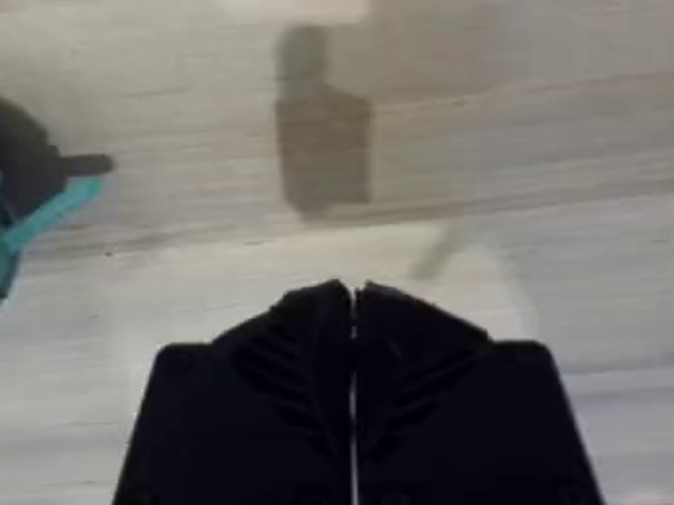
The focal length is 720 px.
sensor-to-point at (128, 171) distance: 24.1 cm.
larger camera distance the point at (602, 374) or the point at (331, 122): The point at (602, 374).
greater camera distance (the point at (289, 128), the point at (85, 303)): The point at (85, 303).
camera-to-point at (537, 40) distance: 21.0 cm.
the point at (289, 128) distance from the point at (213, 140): 2.5 cm.
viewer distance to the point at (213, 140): 23.3 cm.
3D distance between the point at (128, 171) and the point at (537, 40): 13.6 cm.
